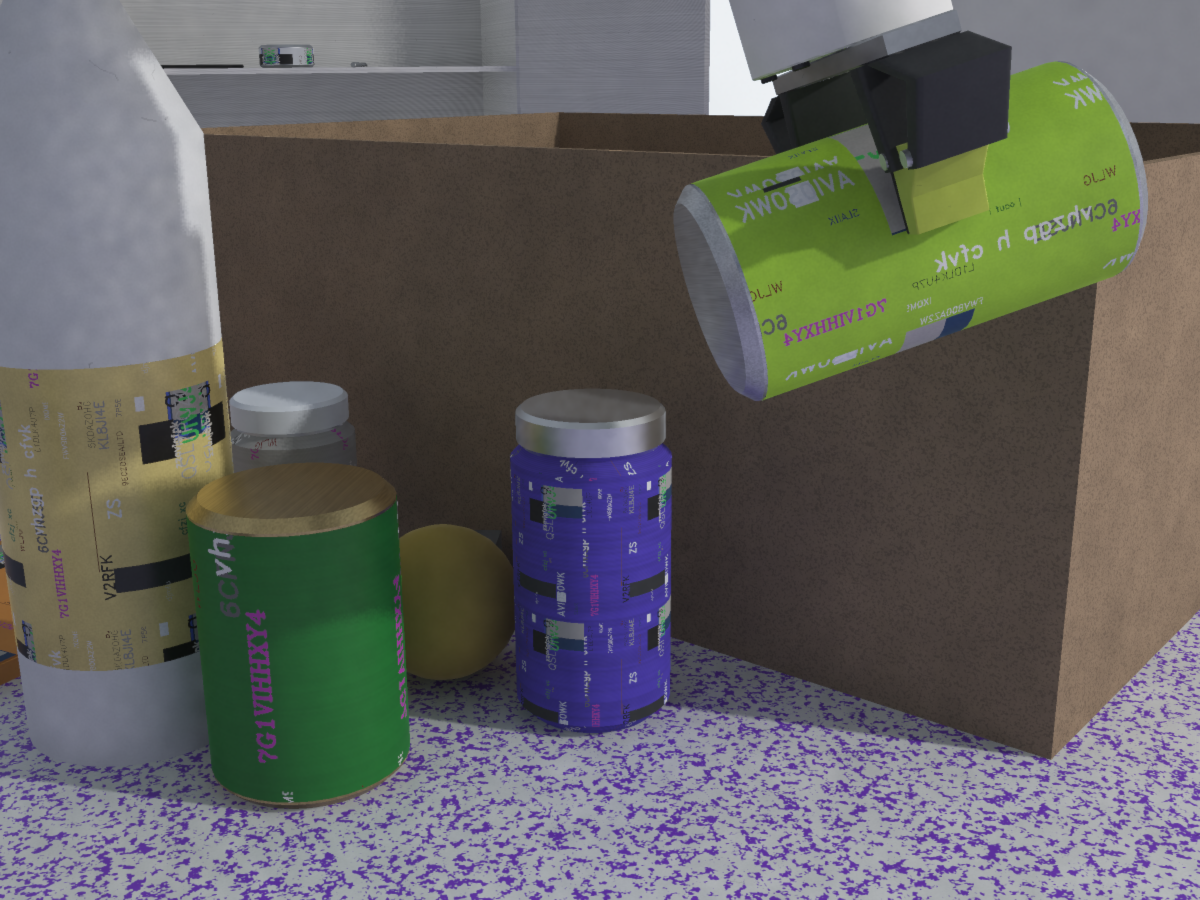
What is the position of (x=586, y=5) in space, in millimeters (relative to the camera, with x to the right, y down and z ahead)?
(-21, -688, 2035)

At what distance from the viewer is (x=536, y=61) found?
2.12 meters

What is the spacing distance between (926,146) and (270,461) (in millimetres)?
392

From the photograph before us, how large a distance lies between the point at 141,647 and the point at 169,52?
6.534 feet

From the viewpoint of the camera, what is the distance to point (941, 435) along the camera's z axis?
19.71 inches

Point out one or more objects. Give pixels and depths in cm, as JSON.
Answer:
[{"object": "can", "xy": [871, 289], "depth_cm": 35.7}, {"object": "ball", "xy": [454, 601], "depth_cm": 53.7}]

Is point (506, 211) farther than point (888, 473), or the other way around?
point (506, 211)

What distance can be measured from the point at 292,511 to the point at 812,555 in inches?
8.68

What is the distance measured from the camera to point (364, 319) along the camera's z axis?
2.310 ft

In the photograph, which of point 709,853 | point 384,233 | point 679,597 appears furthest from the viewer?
point 384,233

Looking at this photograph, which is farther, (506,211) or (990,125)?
(506,211)

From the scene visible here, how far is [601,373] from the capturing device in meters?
0.60

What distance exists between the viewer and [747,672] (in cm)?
57.6

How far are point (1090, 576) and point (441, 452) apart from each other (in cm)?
33.2

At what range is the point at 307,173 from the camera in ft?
2.32

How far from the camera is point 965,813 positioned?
466mm

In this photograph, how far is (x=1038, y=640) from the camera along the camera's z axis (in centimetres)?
49.4

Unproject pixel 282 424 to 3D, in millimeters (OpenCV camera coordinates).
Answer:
(-150, -12, 621)
